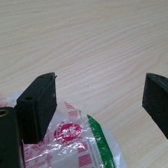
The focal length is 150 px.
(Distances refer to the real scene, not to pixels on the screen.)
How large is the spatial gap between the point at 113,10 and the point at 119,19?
0.038 metres

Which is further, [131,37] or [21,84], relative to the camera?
[131,37]

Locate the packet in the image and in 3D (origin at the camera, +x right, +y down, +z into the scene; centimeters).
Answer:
[82, 143], at (-0.2, 6.3, 15.9)

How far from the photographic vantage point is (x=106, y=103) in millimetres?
227

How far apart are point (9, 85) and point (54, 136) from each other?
114 mm

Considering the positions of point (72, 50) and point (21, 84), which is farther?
point (72, 50)

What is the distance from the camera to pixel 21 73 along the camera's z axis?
241 mm

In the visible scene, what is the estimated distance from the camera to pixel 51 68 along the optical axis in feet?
0.828

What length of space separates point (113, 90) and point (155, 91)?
15.0 cm

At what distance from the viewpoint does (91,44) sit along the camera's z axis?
11.63 inches

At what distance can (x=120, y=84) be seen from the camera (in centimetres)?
24.9

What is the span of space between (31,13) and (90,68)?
0.188 meters

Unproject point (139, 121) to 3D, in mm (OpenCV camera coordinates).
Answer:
(81, 54, 216)

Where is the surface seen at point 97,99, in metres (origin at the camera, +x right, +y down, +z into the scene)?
(0.021, 0.024, 0.229)

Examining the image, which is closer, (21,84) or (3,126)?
(3,126)

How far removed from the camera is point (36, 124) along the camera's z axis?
0.075 m

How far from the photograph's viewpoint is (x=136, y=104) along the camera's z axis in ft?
0.758

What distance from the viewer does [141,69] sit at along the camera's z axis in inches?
10.75
